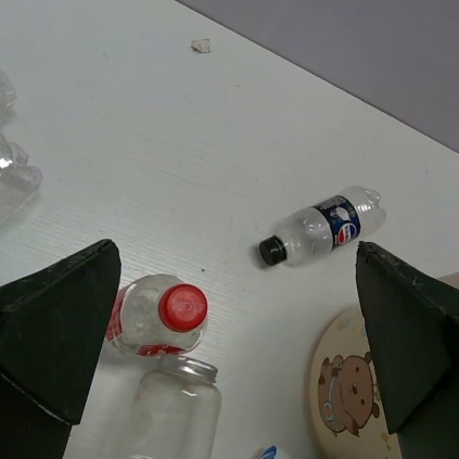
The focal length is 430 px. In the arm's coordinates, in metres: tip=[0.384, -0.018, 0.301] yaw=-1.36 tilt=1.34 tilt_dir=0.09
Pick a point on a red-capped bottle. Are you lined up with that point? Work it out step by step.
Red-capped bottle: pixel (157, 314)
Where the gripper would land if it went straight down: (127, 321)
Error right in the picture ≈ 0.013 m
Error up in the picture ≈ 0.002 m
Picture right, in the arm's axes = (cos(yaw), sin(yaw)) = (cos(-1.36), sin(-1.36)) = (0.209, -0.978)
Picture up, in the arm's axes = (-sin(yaw), cos(yaw)) = (0.978, 0.209)
Move = error right · picture right + error up · picture up = 0.013 · (0.209, -0.978) + 0.002 · (0.978, 0.209) = (0.005, -0.012) m
Target = tip + move = (0.384, -0.018) + (0.005, -0.012) = (0.389, -0.030) m
Length of the move = √(0.005² + (-0.012)²) = 0.013 m
Lined up (within 0.02 m)? 0.013 < 0.02, so yes
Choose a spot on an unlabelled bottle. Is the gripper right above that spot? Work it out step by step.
Unlabelled bottle: pixel (173, 413)
Where the gripper would land if it went straight down: (127, 321)
Error right in the picture ≈ 0.053 m
Error up in the picture ≈ -0.062 m
Picture right, in the arm's axes = (cos(yaw), sin(yaw)) = (cos(-1.36), sin(-1.36)) = (0.209, -0.978)
Picture up, in the arm's axes = (-sin(yaw), cos(yaw)) = (0.978, 0.209)
Move = error right · picture right + error up · picture up = 0.053 · (0.209, -0.978) + (-0.062) · (0.978, 0.209) = (-0.050, -0.065) m
Target = tip + move = (0.384, -0.018) + (-0.050, -0.065) = (0.334, -0.083) m
Length of the move = √((-0.050)² + (-0.065)²) = 0.082 m
Lined up (within 0.02 m)? 0.082 ≥ 0.02, so no
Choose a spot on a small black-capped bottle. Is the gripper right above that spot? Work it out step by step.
Small black-capped bottle: pixel (322, 231)
Where the gripper would land if it went straight down: (127, 321)
Error right in the picture ≈ 0.204 m
Error up in the picture ≈ 0.117 m
Picture right, in the arm's axes = (cos(yaw), sin(yaw)) = (cos(-1.36), sin(-1.36)) = (0.209, -0.978)
Picture up, in the arm's axes = (-sin(yaw), cos(yaw)) = (0.978, 0.209)
Move = error right · picture right + error up · picture up = 0.204 · (0.209, -0.978) + 0.117 · (0.978, 0.209) = (0.157, -0.175) m
Target = tip + move = (0.384, -0.018) + (0.157, -0.175) = (0.541, -0.193) m
Length of the move = √(0.157² + (-0.175)²) = 0.235 m
Lined up (within 0.02 m)? 0.235 ≥ 0.02, so no
